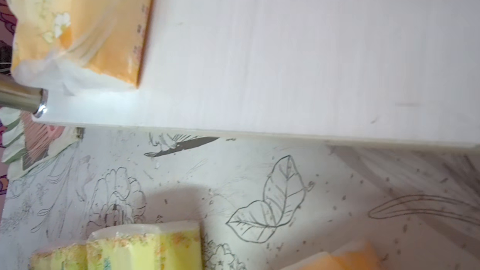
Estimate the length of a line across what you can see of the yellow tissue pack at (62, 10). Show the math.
Actual span ≈ 7.8 cm
Edge pixels: (10, 10), (148, 10)
Span in pixels = 148 − 10 = 138 px
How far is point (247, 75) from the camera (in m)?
0.111
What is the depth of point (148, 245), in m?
0.173
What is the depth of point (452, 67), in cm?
7.1
